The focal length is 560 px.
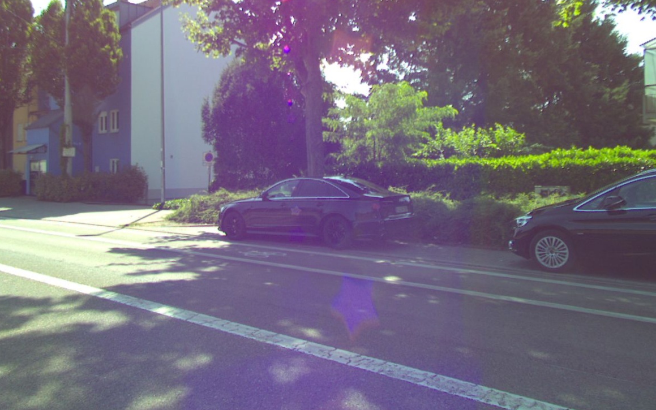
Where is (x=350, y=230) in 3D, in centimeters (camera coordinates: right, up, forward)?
(43, -48, 1131)

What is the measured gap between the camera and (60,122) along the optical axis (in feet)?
101

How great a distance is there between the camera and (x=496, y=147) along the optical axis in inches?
838

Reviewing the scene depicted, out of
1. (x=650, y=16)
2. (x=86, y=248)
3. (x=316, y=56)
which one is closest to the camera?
(x=86, y=248)

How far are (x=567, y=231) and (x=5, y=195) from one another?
107 feet

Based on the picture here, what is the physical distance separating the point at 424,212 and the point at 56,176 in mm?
24980

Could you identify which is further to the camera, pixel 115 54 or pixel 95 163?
pixel 95 163

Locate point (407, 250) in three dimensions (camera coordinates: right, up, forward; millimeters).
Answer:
(1552, -858, 11485)

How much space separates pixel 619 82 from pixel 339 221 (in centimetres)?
3998

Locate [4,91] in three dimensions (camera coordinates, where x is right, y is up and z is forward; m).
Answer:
(-19.93, 6.77, 33.05)

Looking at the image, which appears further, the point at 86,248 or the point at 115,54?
the point at 115,54

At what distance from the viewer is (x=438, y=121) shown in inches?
762

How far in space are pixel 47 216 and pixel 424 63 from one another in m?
20.0

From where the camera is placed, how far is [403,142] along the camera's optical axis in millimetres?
17924

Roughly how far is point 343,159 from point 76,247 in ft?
33.5

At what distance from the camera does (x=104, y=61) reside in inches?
1033

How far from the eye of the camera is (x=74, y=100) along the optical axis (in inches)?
1084

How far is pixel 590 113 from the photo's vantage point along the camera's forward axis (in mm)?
39442

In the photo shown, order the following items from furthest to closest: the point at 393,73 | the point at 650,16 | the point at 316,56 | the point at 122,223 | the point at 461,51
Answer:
the point at 393,73
the point at 461,51
the point at 122,223
the point at 316,56
the point at 650,16

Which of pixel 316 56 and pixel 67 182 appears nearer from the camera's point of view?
pixel 316 56

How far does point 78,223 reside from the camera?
18.2 meters

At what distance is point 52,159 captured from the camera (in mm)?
30586

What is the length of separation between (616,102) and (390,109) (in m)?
24.3
